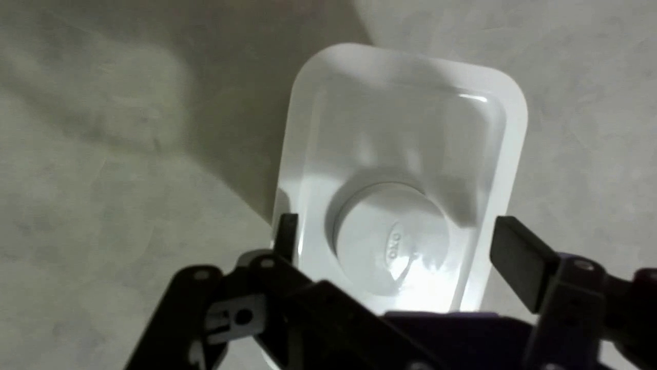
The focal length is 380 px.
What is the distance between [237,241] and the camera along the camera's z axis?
33.7 centimetres

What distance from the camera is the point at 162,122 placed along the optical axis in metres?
0.31

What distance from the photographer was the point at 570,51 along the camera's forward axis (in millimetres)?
323

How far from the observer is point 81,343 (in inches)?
13.66

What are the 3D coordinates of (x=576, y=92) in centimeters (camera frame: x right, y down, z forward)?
(21.7, -8.3, 33.2)

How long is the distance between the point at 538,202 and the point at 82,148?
402 mm

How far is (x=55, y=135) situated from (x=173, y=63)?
0.11 meters

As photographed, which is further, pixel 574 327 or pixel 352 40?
pixel 352 40

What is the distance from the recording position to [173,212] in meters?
0.33

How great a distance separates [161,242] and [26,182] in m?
0.12

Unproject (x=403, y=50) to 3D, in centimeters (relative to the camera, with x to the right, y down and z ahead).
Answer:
(6.1, -11.3, 31.1)

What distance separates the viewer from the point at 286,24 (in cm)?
29.8

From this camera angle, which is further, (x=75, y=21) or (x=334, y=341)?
(x=75, y=21)

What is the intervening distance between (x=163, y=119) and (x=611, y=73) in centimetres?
38.6

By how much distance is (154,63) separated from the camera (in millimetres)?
296

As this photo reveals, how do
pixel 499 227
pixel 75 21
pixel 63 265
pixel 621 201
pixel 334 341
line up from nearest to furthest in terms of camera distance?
pixel 334 341, pixel 499 227, pixel 75 21, pixel 63 265, pixel 621 201

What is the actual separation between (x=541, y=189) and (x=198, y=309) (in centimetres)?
34.6

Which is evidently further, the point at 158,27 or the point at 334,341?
the point at 158,27

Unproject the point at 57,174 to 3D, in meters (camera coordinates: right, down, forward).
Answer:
(-0.224, -0.010, 0.309)

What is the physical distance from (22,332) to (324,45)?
1.208 feet

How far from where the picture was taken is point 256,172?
32.3 centimetres

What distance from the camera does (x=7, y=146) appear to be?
0.30m

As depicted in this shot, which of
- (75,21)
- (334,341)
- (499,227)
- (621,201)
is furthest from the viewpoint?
(621,201)
